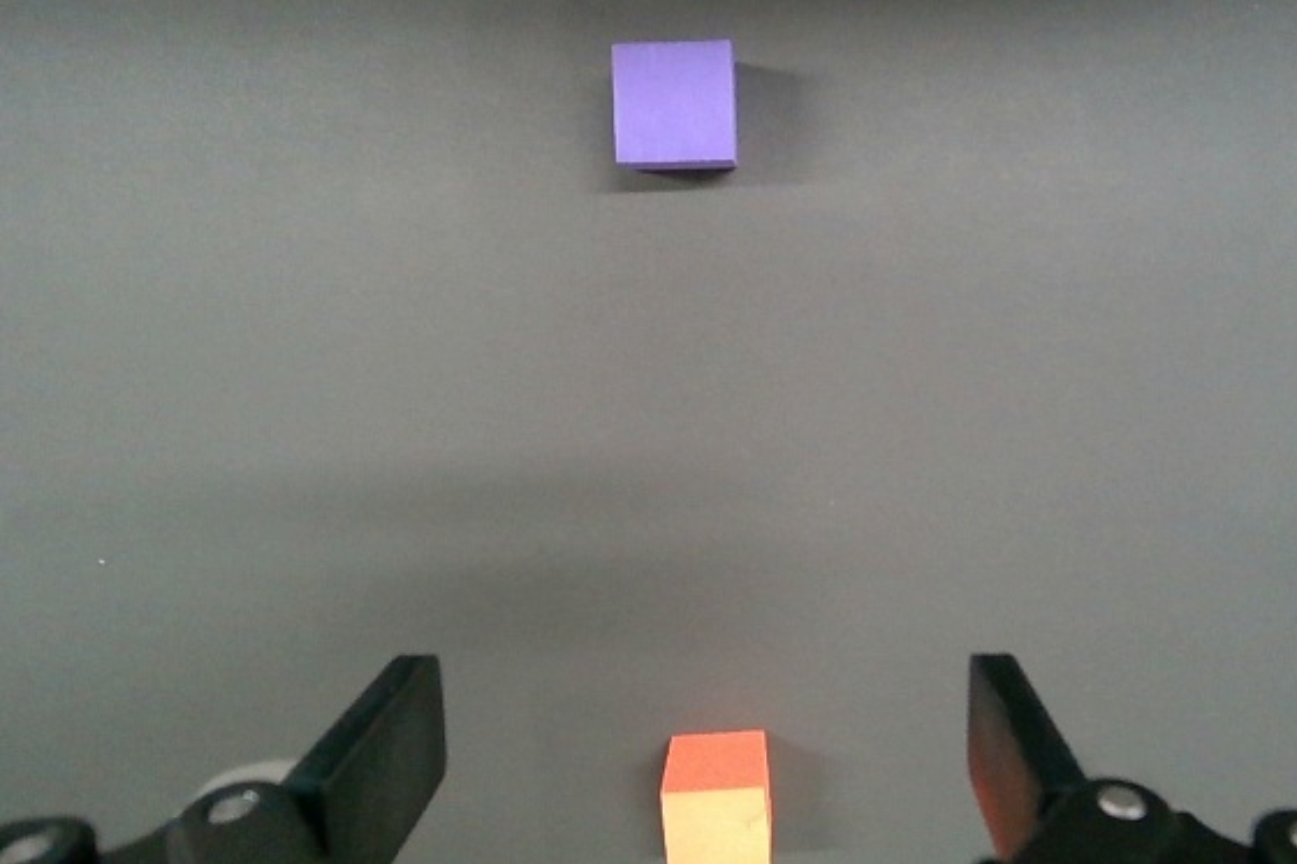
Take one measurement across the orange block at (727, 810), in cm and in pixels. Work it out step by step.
True size ≈ 6.4 cm
Edges: (661, 810), (772, 810)
Apparent size = 772 - 661 = 111 px
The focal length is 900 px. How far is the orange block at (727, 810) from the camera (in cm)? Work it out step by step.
Depth = focal length * true size / apparent size = 900 * 6.4 / 111 = 51.9 cm
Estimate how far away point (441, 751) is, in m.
0.158
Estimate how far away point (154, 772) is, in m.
0.585
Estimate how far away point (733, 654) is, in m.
0.565
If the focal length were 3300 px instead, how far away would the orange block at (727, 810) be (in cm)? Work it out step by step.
Depth = focal length * true size / apparent size = 3300 * 6.4 / 111 = 190.3 cm
